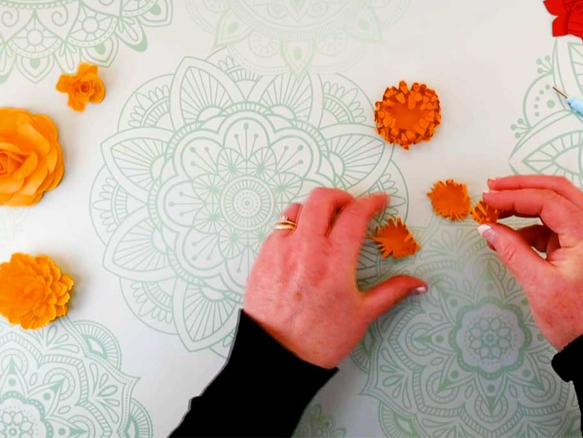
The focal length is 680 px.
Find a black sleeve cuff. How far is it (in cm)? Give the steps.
Pixel: (271, 364)
Edge pixels: (234, 343), (319, 389)
Span in the image = sqrt((319 - 234)^2 + (389 - 343)^2) = 97 px
Real span: about 7.7 cm
Depth = focal length * real span / span in the image = 680 * 7.7 / 97 = 54.0 cm
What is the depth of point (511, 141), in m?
0.626
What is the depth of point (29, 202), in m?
0.618
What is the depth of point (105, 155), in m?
0.629
